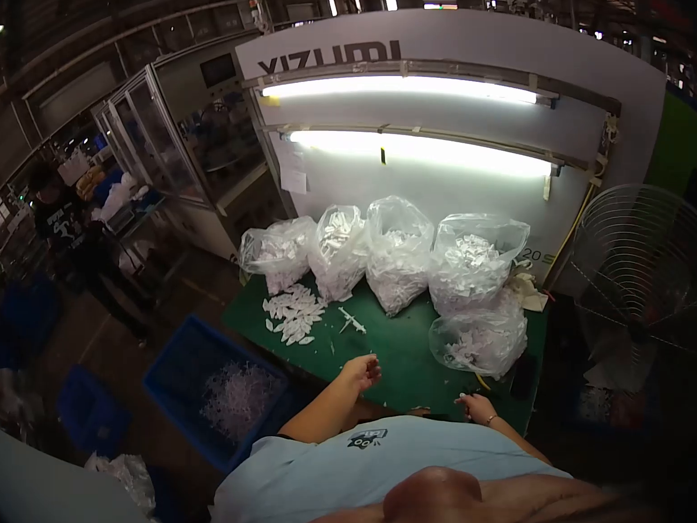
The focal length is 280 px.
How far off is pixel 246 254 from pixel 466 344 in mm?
789

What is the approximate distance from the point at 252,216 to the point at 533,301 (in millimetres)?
1864

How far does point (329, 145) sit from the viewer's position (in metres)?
0.884

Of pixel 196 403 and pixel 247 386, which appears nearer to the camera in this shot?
pixel 247 386

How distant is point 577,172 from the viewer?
0.656 m

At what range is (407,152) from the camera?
2.633 ft

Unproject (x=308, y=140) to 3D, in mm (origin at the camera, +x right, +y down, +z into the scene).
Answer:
(-139, -428, 907)

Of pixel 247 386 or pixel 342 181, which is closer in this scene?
pixel 342 181

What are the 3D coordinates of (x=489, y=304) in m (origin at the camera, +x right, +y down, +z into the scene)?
(0.434, 0.135, 0.769)

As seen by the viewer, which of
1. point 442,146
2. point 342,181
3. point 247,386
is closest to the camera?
point 442,146

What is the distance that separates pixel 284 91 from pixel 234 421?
1.681 m

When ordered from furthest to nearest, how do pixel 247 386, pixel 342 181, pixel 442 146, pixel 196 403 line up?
pixel 196 403 → pixel 247 386 → pixel 342 181 → pixel 442 146

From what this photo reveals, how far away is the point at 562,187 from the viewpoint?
0.734 m

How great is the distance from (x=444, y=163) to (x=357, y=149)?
284 mm

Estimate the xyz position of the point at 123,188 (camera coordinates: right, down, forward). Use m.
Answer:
(-2.459, -0.790, 2.197)

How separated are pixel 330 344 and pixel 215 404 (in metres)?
1.224

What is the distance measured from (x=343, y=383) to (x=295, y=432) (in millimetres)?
147

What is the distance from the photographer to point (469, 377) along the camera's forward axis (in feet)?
2.447

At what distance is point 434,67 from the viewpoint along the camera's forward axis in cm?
51.4

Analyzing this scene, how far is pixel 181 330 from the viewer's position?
4.896 feet

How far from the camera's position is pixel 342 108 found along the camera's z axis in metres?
0.762

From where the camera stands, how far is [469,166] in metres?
0.805
